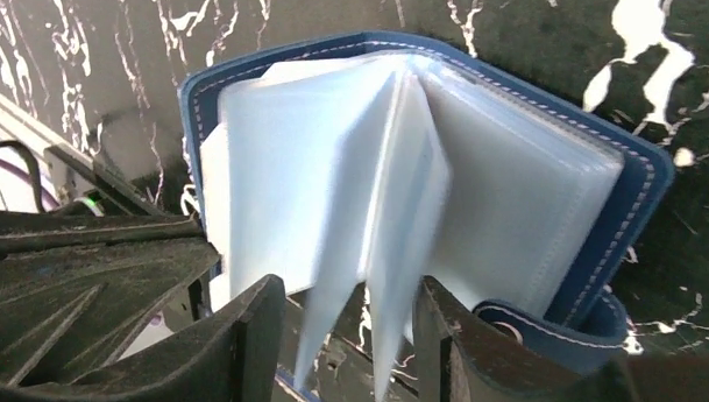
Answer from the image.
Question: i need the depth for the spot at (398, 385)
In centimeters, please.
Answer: About 24.2 centimeters.

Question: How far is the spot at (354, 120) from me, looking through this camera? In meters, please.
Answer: About 0.149 meters.

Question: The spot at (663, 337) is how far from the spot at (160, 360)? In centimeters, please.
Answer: About 13.7 centimeters.

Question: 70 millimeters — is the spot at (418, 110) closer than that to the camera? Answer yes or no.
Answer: No.

